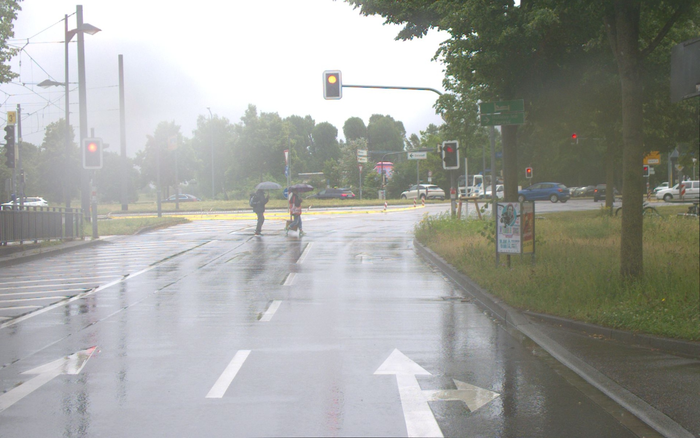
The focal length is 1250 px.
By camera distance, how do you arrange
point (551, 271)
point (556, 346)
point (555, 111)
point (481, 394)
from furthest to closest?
point (555, 111), point (551, 271), point (556, 346), point (481, 394)

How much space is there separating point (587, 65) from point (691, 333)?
12530 millimetres

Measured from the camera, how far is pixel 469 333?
1679 inches

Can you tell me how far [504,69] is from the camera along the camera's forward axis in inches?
889

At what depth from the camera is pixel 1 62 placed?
82.3ft

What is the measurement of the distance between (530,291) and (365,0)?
31.5 feet

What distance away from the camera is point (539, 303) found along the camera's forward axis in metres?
15.6

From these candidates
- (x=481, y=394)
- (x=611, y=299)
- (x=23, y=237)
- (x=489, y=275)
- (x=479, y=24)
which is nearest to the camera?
(x=481, y=394)

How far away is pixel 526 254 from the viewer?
21.4 metres

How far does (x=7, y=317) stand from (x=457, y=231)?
57.5ft

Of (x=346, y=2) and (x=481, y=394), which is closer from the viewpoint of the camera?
(x=481, y=394)

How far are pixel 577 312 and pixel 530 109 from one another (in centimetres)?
743

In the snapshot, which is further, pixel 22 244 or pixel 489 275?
pixel 22 244

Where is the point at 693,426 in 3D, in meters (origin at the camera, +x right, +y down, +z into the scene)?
(2.25, 1.37, 8.12)

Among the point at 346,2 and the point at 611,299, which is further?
the point at 346,2

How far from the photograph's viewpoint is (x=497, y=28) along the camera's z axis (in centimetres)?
2357

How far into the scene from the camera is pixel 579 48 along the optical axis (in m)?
23.9

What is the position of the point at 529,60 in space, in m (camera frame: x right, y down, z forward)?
(3.34, -2.80, 22.93)

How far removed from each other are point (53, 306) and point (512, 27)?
9873mm

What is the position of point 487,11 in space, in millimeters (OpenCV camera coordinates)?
(2471, -3550, 21996)

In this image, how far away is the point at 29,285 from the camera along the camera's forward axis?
67.0 feet

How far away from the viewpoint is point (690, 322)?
1238cm

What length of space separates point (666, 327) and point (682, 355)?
0.82m
